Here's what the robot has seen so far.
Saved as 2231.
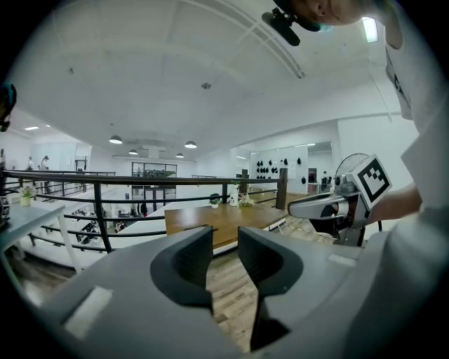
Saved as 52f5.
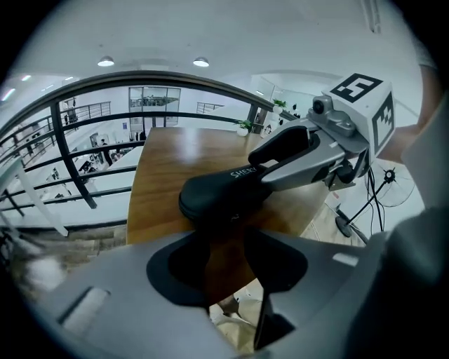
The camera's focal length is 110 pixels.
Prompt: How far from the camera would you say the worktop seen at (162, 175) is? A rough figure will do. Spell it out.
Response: seventeen centimetres

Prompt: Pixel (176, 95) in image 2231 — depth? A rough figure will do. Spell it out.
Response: two hundred fifty-one centimetres

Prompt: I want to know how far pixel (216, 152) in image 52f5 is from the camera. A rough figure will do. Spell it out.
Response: thirty centimetres

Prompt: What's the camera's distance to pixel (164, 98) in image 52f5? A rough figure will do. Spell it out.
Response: four hundred sixty-nine centimetres

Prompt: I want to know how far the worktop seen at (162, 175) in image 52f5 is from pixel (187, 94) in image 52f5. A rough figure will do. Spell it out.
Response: seven hundred thirteen centimetres

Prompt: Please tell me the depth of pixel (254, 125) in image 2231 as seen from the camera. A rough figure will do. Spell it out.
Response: two hundred ninety centimetres

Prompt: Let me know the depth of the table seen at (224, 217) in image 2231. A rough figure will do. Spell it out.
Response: eighty centimetres

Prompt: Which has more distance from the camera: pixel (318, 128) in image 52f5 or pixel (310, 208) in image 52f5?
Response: pixel (310, 208) in image 52f5

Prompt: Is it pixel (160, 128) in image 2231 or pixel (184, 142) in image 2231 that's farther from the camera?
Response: pixel (184, 142) in image 2231

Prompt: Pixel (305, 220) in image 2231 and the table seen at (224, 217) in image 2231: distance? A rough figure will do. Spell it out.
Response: two hundred sixty-seven centimetres

